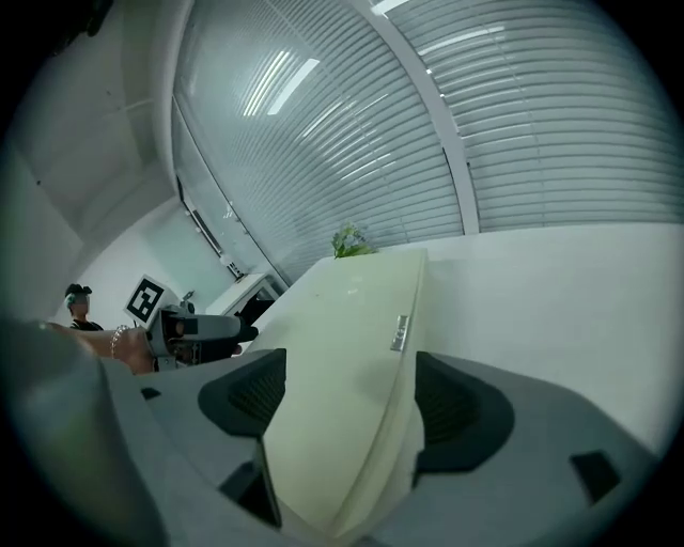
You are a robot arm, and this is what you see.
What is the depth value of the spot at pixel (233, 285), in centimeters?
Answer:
roughly 157.1 cm
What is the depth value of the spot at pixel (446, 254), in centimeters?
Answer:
roughly 28.8 cm
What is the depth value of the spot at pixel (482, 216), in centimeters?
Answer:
roughly 28.0 cm
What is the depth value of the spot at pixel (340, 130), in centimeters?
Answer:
roughly 32.4 cm
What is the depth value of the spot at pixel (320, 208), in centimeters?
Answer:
roughly 52.4 cm
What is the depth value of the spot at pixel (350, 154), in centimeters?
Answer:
roughly 35.6 cm
